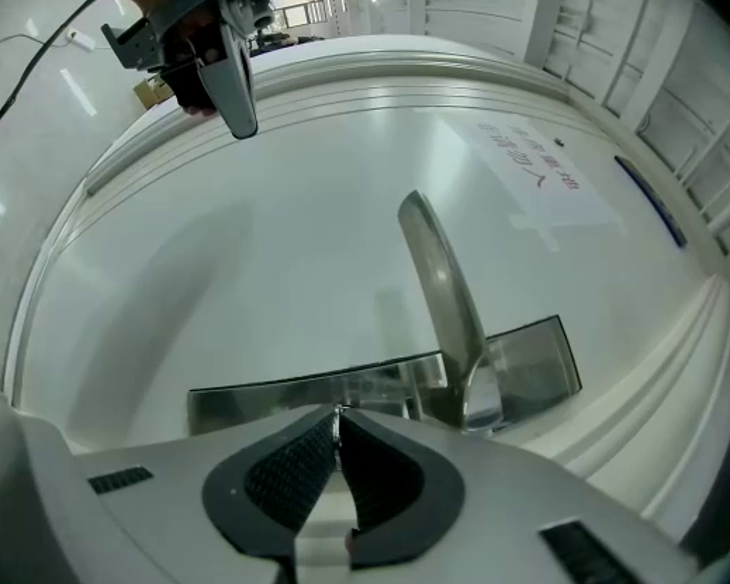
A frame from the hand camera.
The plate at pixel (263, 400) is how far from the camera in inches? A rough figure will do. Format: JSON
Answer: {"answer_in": 5}
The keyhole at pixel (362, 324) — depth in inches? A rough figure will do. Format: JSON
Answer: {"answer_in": null}
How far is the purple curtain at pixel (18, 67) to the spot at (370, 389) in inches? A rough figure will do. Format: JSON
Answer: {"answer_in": null}
